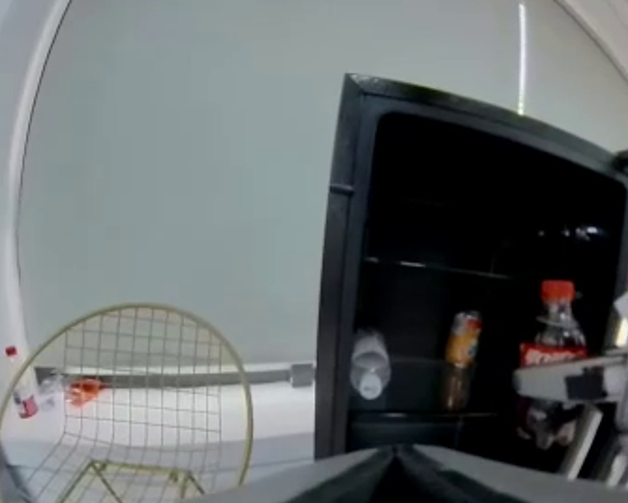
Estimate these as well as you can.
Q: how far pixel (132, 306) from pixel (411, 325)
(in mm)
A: 629 mm.
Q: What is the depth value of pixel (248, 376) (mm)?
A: 861 mm.
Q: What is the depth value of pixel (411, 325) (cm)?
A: 54.0 cm.
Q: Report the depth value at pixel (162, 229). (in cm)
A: 79.3 cm.
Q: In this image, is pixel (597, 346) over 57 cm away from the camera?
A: Nope.
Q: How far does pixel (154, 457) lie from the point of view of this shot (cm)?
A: 55.6 cm.
